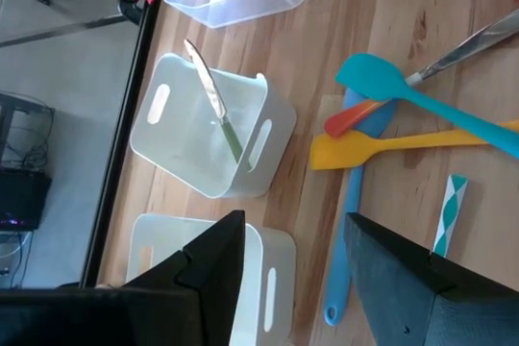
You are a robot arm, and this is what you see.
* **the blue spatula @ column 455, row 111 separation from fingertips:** 232mm
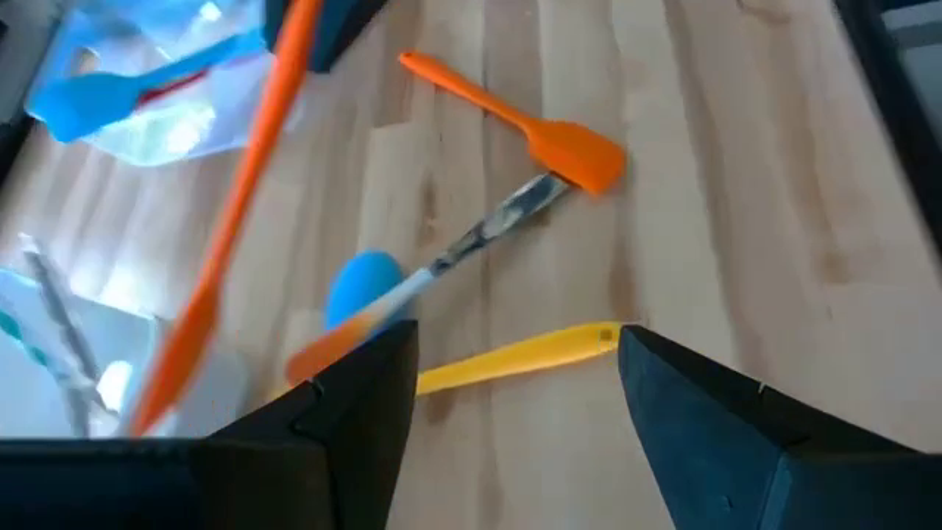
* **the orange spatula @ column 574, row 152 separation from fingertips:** 215mm
